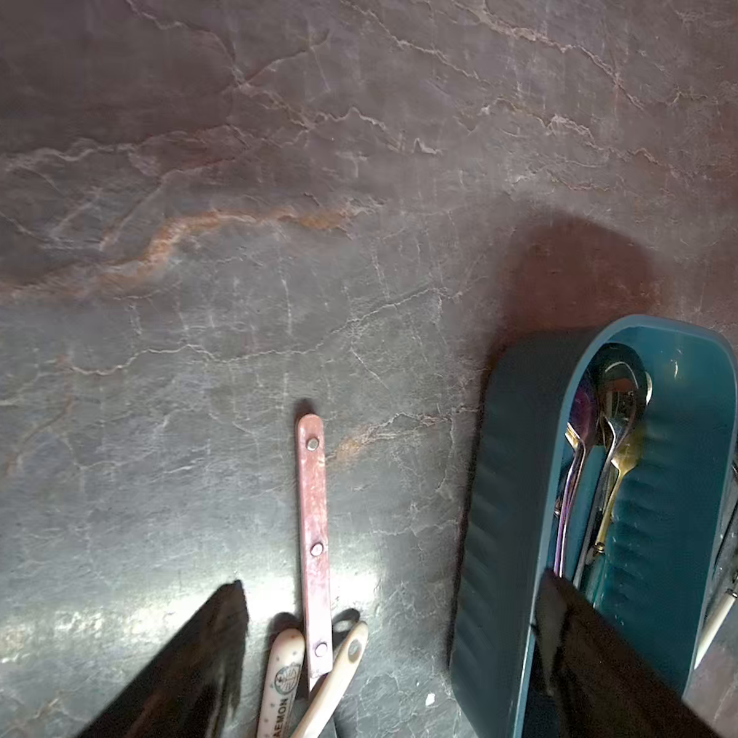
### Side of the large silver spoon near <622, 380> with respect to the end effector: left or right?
right

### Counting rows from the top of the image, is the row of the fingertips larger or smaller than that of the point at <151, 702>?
smaller

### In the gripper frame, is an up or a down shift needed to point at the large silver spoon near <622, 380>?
down

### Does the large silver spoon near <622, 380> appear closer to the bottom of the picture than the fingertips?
no

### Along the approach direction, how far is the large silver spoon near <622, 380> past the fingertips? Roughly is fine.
18 cm

